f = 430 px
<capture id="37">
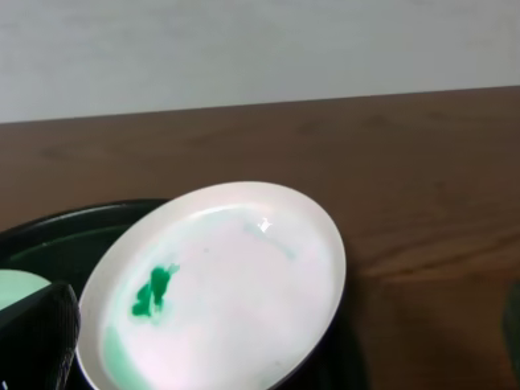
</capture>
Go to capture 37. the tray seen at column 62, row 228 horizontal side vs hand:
left
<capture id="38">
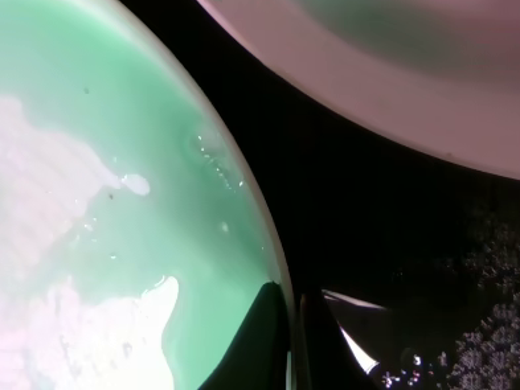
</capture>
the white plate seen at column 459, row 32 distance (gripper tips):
70 millimetres
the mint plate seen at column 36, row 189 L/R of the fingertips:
left
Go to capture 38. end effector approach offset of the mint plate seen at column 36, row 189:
27 millimetres
